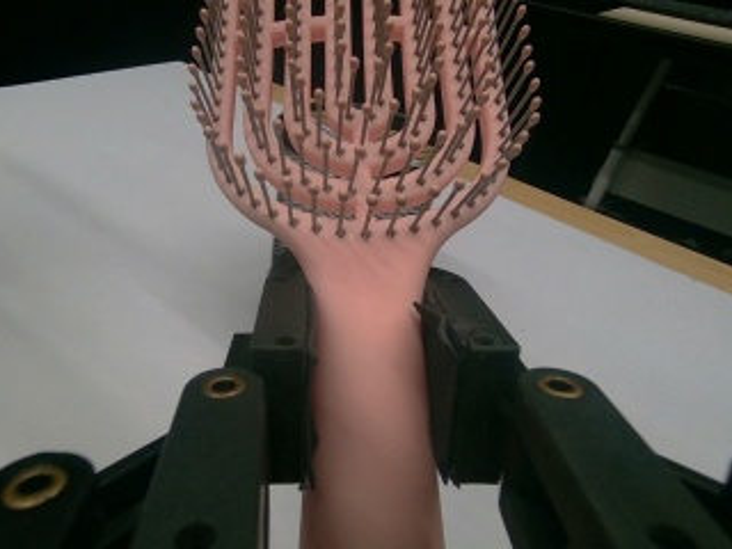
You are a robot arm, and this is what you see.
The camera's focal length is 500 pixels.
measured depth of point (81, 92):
0.482 m.
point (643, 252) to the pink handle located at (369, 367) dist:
0.435 m.
